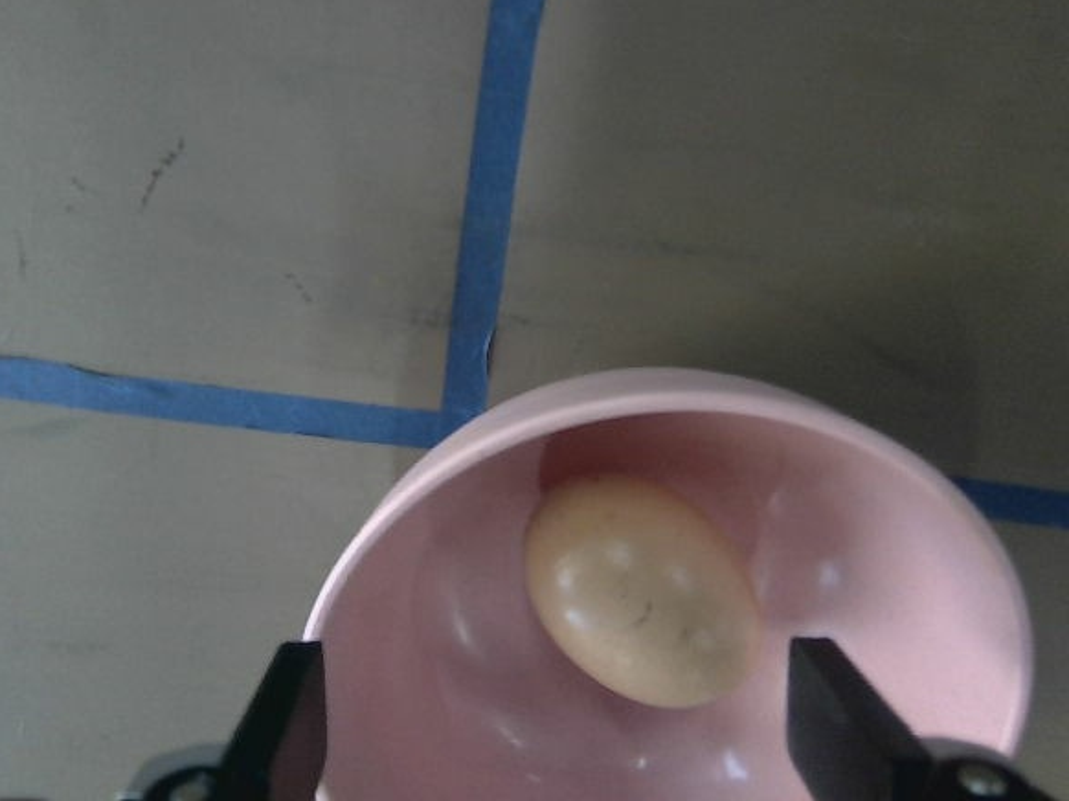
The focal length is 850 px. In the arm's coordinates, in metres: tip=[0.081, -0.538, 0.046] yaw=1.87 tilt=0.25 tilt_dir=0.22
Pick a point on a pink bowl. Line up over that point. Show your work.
Pink bowl: pixel (458, 704)
Going straight down, the gripper lands at: (544, 573)
Error right in the picture: about -0.020 m
Error up in the picture: about -0.030 m
Picture right, in the arm's axes = (cos(yaw), sin(yaw)) = (cos(1.87), sin(1.87)) = (-0.295, 0.956)
Picture up, in the arm's axes = (-sin(yaw), cos(yaw)) = (-0.956, -0.295)
Move = error right * picture right + error up * picture up = -0.020 * (-0.295, 0.956) + (-0.030) * (-0.956, -0.295) = (0.035, -0.010) m
New position = tip + move = (0.081, -0.538) + (0.035, -0.010) = (0.116, -0.548) m
Distance to move = sqrt(0.035^2 + (-0.010)^2) = 0.036 m
Lined up to begin with (within 0.02 m)? 0.036 >= 0.02, so no
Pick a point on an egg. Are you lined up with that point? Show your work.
Egg: pixel (638, 588)
Going straight down, the gripper lands at: (544, 573)
Error right in the picture: about 0.020 m
Error up in the picture: about -0.002 m
Picture right, in the arm's axes = (cos(yaw), sin(yaw)) = (cos(1.87), sin(1.87)) = (-0.295, 0.956)
Picture up, in the arm's axes = (-sin(yaw), cos(yaw)) = (-0.956, -0.295)
Move = error right * picture right + error up * picture up = 0.020 * (-0.295, 0.956) + (-0.002) * (-0.956, -0.295) = (-0.004, 0.020) m
New position = tip + move = (0.081, -0.538) + (-0.004, 0.020) = (0.077, -0.518) m
Distance to move = sqrt((-0.004)^2 + 0.020^2) = 0.02040 m
Lined up (within 0.02 m)? 0.02040 >= 0.02, so no
